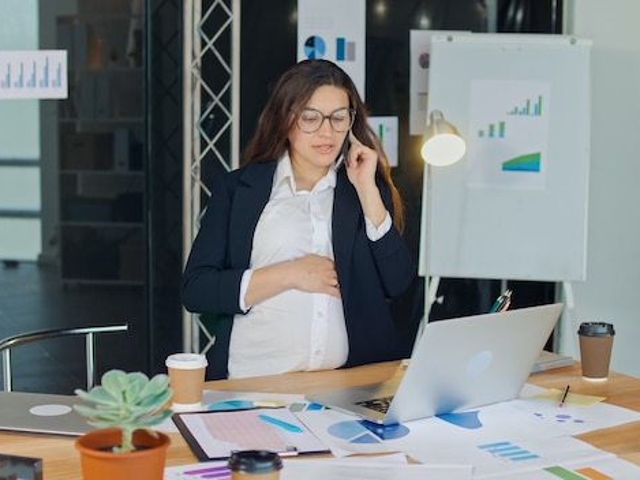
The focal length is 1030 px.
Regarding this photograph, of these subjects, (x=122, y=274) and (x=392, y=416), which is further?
(x=122, y=274)

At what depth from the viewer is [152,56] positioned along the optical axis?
4029 mm

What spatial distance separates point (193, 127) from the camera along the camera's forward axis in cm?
392

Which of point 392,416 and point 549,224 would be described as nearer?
point 392,416

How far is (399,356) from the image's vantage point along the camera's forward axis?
262 cm

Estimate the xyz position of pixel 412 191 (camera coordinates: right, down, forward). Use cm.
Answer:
(40, -21, 447)

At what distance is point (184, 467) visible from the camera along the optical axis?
5.24ft

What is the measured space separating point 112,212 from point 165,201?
21 cm

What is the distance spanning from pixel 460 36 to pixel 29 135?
1695 millimetres

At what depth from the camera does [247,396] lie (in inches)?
80.3

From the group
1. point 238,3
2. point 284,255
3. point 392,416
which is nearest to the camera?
point 392,416

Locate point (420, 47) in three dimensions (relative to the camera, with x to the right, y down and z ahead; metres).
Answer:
(0.43, -0.82, 4.39)

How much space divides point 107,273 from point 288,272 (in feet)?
5.90

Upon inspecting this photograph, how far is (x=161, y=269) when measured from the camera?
13.5 feet

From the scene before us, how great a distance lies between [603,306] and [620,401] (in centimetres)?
281

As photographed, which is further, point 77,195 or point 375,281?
point 77,195

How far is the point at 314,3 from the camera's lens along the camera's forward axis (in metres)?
4.19

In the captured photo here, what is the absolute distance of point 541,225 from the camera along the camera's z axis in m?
4.03

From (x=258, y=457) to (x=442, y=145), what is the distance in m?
1.35

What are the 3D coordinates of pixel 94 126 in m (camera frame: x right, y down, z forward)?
(-0.87, -0.44, 3.98)

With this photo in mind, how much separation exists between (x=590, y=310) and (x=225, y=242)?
265 cm

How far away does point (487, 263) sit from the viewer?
403 centimetres

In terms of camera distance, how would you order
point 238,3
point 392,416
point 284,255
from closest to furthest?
point 392,416
point 284,255
point 238,3
